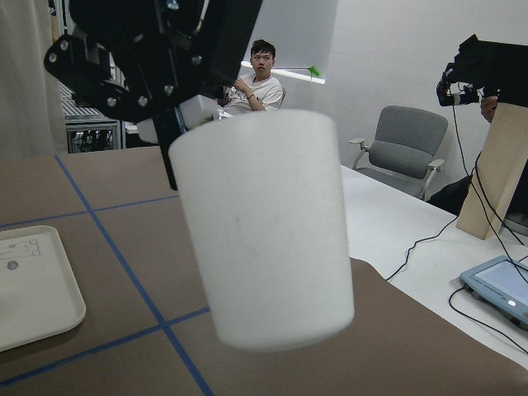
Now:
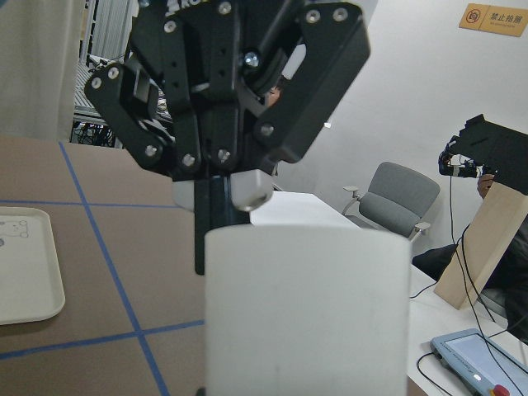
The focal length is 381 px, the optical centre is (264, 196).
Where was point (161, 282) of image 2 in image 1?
[177, 272]
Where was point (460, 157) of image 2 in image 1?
[459, 84]
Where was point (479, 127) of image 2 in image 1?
[474, 48]
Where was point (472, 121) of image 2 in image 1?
[465, 44]
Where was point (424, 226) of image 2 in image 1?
[438, 163]
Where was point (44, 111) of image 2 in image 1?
[36, 128]
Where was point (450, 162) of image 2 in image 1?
[450, 92]
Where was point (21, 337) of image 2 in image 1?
[50, 351]
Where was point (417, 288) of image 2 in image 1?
[438, 226]
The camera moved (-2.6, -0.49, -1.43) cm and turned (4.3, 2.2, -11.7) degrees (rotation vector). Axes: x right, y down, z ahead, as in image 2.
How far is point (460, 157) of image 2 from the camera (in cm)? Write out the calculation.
Match in image 1: (459, 84)
Lens distortion: small
Corrected for the turn = (459, 84) rotated by (-4.3, -2.2, 11.7) degrees = (453, 155)
Shift in x = 453 - 460 = -7 px, too small to triangulate
Estimated depth ≈ 122.4 cm
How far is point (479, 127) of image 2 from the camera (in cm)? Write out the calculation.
Match in image 1: (474, 48)
Lens distortion: small
Corrected for the turn = (474, 48) rotated by (-4.3, -2.2, 11.7) degrees = (473, 124)
Shift in x = 473 - 479 = -6 px, too small to triangulate
Estimated depth ≈ 115.9 cm
